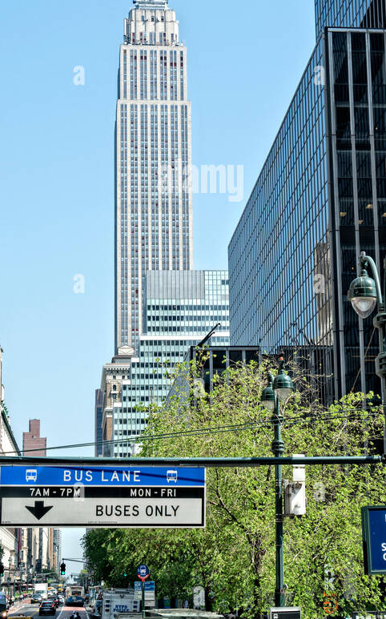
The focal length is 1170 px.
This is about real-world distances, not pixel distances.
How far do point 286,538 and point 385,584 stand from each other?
66.6 feet

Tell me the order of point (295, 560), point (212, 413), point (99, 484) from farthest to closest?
point (212, 413) > point (295, 560) > point (99, 484)

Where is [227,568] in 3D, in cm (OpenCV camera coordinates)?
(111, 823, 3797)

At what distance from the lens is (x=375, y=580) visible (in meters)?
38.1

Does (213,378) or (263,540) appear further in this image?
(213,378)

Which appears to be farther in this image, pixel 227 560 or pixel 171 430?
pixel 171 430

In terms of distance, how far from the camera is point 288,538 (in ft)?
121

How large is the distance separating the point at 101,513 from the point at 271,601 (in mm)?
21234

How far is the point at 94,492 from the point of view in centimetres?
1821

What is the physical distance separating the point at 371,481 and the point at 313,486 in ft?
10.3

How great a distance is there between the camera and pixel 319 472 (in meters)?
39.7

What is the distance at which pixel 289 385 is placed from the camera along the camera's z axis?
88.2 feet

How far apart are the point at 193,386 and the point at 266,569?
32.7 feet

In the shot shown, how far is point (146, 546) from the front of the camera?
47332mm

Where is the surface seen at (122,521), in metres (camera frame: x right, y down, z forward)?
(-1.06, 3.16, 17.79)

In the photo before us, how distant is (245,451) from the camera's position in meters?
38.8

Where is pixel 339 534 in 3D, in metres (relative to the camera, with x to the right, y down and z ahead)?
(4.58, 7.01, 37.20)

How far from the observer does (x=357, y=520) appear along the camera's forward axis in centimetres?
3805

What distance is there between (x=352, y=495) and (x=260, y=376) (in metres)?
6.61

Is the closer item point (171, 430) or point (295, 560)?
point (295, 560)

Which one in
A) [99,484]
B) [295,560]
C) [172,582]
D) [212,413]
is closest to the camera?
[99,484]

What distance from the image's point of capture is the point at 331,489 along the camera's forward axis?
40164 millimetres

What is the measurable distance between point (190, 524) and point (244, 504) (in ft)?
67.4
